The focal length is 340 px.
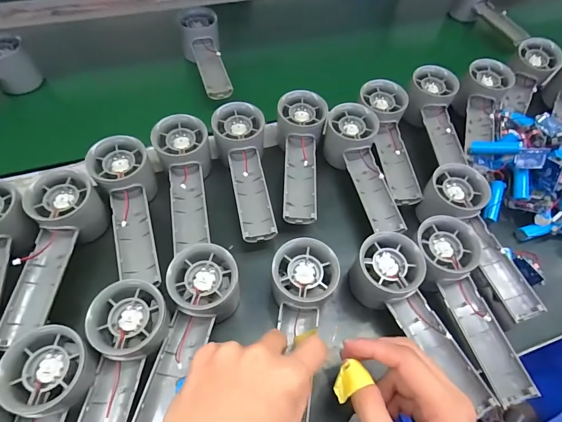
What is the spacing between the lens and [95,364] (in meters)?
0.267

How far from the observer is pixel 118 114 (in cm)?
53.1

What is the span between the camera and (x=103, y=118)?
52.8 centimetres

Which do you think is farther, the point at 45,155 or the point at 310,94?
the point at 45,155

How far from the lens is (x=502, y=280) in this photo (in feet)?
1.070

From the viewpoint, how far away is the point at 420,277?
0.955ft

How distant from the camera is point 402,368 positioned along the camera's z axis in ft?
0.724

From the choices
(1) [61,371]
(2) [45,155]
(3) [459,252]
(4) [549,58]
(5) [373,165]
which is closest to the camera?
(1) [61,371]

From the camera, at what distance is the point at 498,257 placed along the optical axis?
33.1 centimetres

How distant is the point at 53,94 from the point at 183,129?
263 millimetres

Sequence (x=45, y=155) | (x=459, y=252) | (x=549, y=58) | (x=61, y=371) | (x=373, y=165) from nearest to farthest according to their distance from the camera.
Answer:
(x=61, y=371)
(x=459, y=252)
(x=373, y=165)
(x=549, y=58)
(x=45, y=155)

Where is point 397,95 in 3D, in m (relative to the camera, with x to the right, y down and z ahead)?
(0.140, -0.140, 0.412)

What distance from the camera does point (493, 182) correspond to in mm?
385

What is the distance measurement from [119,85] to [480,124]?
50.7 centimetres

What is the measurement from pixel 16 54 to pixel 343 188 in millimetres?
440

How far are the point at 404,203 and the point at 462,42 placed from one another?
453 millimetres

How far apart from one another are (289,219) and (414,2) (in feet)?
4.819

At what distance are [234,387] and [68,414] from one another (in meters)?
0.149

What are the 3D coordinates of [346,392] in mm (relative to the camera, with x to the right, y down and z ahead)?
(46, 126, 236)

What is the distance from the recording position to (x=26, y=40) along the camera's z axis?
18.14 inches

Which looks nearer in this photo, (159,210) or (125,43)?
(159,210)

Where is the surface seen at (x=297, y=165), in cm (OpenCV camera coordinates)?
(1.9, -5.2, 38.4)

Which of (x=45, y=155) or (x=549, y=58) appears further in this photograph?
(x=45, y=155)
